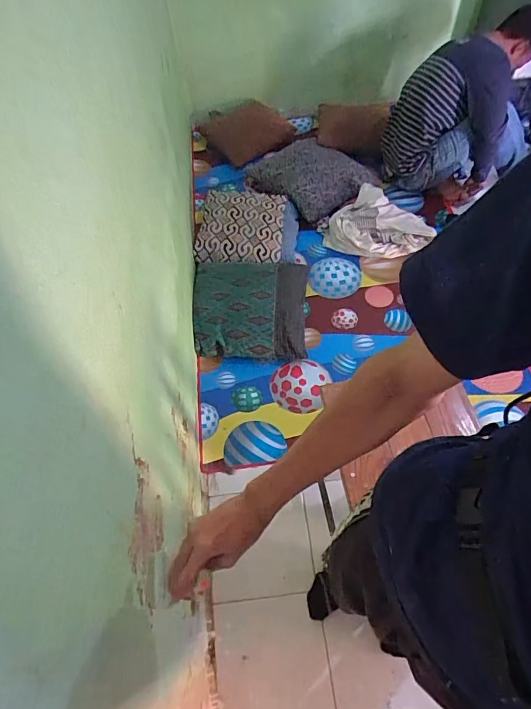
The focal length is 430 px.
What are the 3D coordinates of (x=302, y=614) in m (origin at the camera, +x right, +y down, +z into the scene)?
(0.102, 0.709, 1.164)

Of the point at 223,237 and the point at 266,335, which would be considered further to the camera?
the point at 223,237

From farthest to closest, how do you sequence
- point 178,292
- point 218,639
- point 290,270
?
1. point 290,270
2. point 178,292
3. point 218,639

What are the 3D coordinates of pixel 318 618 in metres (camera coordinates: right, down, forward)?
(0.143, 0.716, 1.158)

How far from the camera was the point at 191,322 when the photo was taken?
1479 mm

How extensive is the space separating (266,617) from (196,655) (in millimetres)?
202

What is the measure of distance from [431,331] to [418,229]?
1633 millimetres

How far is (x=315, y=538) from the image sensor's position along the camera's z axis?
1.205 metres

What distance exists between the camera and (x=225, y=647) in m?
1.130

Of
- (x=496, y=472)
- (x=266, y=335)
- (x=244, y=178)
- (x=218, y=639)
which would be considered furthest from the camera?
(x=244, y=178)

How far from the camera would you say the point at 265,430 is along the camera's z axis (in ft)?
4.706

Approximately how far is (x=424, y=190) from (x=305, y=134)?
34.72 inches

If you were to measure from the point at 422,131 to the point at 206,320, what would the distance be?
116.6 centimetres

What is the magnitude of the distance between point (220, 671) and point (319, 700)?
26.1 cm

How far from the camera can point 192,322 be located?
1507 millimetres

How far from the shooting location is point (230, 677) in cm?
109.8

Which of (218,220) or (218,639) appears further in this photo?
(218,220)

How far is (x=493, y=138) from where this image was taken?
182.7cm

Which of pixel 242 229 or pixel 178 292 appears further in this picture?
pixel 242 229

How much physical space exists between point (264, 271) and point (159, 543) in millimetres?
1111

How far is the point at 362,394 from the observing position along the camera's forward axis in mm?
448

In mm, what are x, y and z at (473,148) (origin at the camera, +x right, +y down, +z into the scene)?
(893, -885, 1831)

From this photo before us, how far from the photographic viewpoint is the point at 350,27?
2.071 meters
